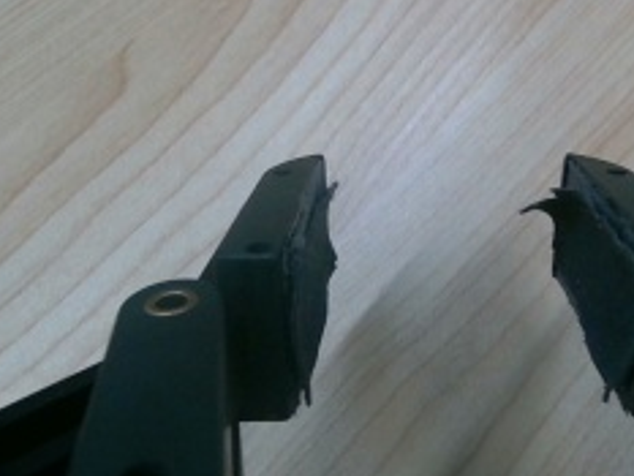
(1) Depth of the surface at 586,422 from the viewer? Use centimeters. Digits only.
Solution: 10.4
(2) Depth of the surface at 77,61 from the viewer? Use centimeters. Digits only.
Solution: 17.3
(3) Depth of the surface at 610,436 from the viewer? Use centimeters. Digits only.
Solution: 10.2
